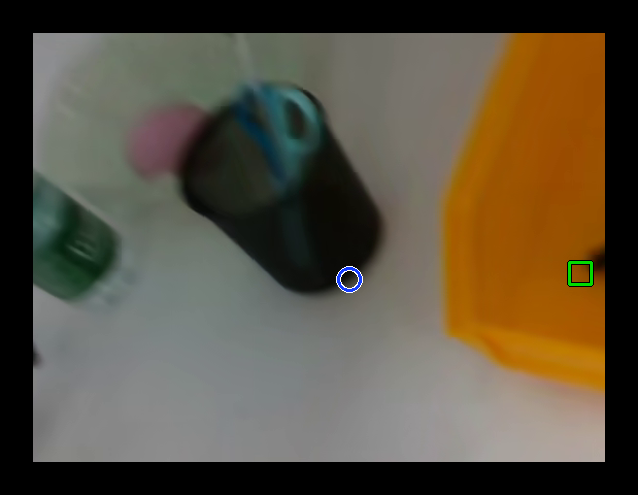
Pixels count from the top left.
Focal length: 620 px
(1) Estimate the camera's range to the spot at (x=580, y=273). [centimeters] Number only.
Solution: 32.9
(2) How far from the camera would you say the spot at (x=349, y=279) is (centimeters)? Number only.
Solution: 37.7
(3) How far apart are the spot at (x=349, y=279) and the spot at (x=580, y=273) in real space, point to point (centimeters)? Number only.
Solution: 12.8
